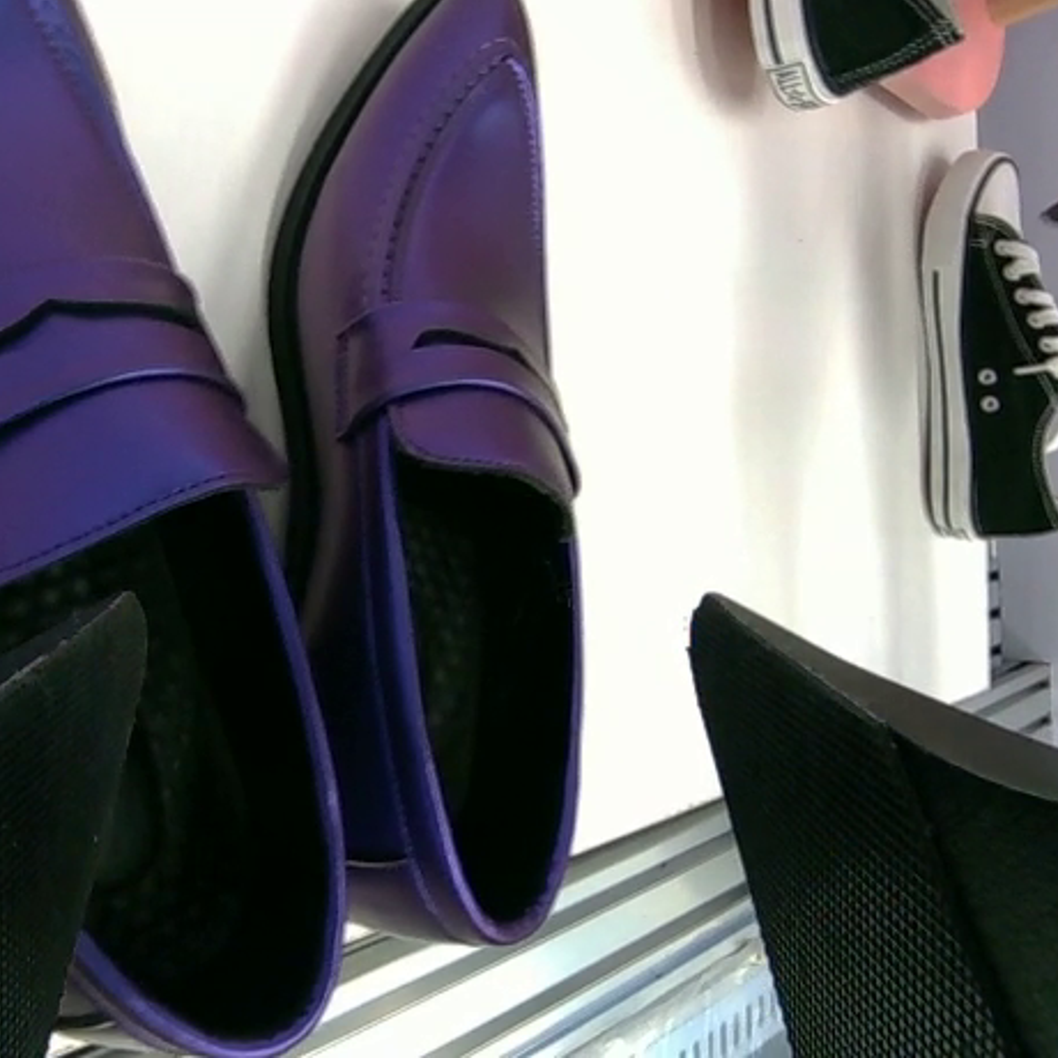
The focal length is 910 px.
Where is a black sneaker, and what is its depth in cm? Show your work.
Pixel: (1003, 385)
Opposite edges: (998, 154), (1007, 534)
Size in pixels = sqrt((1007 - 998)^2 + (534 - 154)^2) = 380 px
Actual size ≈ 24.5 cm
Depth = focal length * actual size / size in pixels = 910 * 24.5 / 380 = 58.7 cm
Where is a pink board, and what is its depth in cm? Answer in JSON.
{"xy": [953, 81], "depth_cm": 56.5}
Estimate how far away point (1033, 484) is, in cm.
55.2
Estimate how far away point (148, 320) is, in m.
0.184
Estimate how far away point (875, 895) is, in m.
0.091
